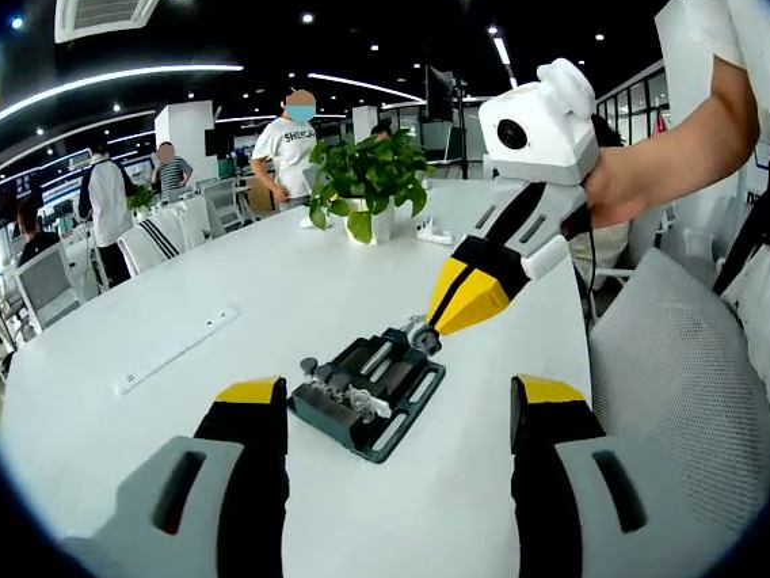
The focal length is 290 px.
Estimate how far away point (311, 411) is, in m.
0.245
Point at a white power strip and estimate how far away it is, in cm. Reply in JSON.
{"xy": [178, 346], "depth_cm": 37.8}
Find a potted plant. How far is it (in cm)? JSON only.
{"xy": [368, 177], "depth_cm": 67.5}
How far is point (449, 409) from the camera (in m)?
0.278
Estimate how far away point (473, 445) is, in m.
0.229
